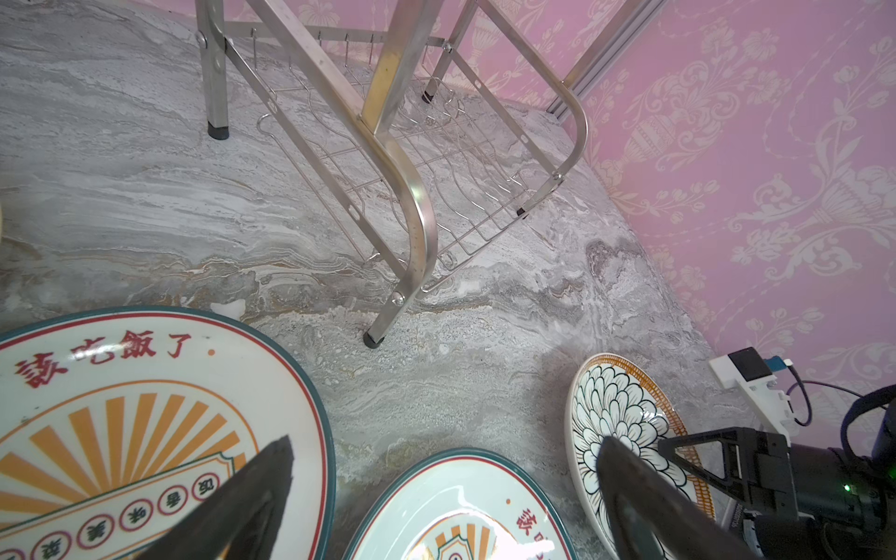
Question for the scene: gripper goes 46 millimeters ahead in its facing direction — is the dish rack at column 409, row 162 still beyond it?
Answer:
Yes.
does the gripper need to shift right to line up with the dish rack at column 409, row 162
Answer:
No.
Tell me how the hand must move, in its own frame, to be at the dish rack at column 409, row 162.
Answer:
Left: 17 millimeters / up: 63 millimeters / forward: 112 millimeters.
